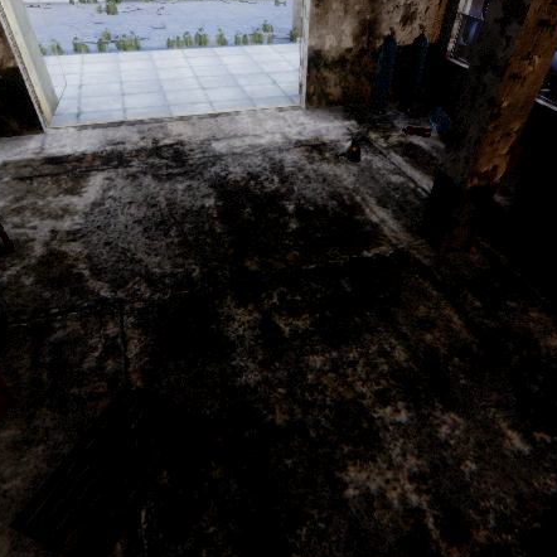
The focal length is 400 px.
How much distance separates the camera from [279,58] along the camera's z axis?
1332 cm

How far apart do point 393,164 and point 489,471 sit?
5817 millimetres

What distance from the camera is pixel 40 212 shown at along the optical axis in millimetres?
6331

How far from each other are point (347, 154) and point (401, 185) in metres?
1.20

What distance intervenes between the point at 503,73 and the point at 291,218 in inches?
125

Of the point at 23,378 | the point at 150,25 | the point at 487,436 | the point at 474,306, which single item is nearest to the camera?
the point at 487,436

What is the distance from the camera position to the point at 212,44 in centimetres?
1442

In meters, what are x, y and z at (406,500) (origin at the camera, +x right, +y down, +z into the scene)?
(1.06, 1.84, 3.17)

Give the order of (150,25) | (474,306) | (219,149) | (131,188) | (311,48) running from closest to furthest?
(474,306), (131,188), (219,149), (311,48), (150,25)

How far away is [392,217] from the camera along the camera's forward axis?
20.9 feet

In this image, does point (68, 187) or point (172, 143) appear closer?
point (68, 187)

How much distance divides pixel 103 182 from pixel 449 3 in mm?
8238

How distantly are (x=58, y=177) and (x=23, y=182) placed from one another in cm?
54

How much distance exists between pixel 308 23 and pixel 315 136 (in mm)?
2312

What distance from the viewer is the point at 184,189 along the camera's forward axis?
691cm

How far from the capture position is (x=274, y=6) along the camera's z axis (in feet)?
65.0

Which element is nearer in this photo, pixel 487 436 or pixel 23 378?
pixel 487 436

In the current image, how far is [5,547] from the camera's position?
9.59ft

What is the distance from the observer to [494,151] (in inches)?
187

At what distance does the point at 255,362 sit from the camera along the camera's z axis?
166 inches

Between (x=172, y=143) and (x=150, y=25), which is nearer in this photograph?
(x=172, y=143)

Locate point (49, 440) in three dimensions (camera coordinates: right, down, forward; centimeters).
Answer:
(-204, 146, 356)

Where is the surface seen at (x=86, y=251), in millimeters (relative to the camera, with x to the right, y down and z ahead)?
(-2612, -352, 5622)
